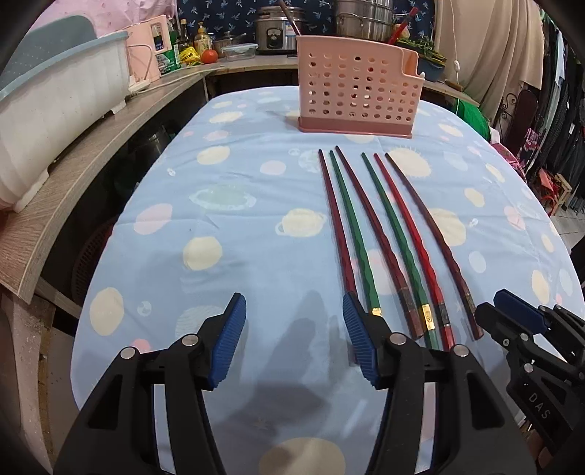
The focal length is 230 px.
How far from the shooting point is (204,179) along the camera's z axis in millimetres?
238

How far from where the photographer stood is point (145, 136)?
47.0 centimetres

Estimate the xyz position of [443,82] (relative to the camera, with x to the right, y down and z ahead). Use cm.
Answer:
(74.5, -76.4, 72.4)

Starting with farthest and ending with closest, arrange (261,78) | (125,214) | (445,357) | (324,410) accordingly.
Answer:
(261,78) > (125,214) > (324,410) > (445,357)

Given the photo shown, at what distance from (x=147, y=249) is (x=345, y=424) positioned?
214 mm

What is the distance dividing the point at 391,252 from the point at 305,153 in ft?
0.534

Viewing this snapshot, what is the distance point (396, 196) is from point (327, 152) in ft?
0.344

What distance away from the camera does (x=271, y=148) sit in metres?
0.275

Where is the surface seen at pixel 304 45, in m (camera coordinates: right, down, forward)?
(0.014, -0.238, 0.204)

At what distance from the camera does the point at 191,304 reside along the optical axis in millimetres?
150

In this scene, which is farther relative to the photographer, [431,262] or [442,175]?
[442,175]

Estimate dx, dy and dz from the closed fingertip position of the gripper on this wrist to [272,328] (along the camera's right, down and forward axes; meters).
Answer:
(-0.014, 0.026, 0.010)

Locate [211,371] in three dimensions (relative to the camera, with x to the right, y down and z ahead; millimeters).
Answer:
(-28, 46, 64)

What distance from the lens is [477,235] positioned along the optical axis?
18.3 cm

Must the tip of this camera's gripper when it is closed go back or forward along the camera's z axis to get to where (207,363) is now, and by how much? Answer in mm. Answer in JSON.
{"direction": "back", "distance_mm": 63}

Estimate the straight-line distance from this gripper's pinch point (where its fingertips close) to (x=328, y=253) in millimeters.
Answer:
58

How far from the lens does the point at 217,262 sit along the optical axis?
0.172 m

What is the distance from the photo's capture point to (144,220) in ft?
0.666

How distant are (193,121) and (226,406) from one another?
45.0 centimetres

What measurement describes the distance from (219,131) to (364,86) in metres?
0.228

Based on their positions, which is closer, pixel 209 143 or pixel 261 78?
pixel 209 143

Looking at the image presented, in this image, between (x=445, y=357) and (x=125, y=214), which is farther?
(x=125, y=214)

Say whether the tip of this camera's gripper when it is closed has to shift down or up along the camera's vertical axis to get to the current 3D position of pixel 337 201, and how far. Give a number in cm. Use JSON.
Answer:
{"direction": "up", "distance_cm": 6.9}

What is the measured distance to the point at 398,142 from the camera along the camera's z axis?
11.19 inches

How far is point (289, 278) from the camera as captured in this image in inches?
6.45

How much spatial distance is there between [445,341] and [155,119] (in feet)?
2.440

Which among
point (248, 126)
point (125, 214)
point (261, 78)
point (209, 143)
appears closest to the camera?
point (125, 214)
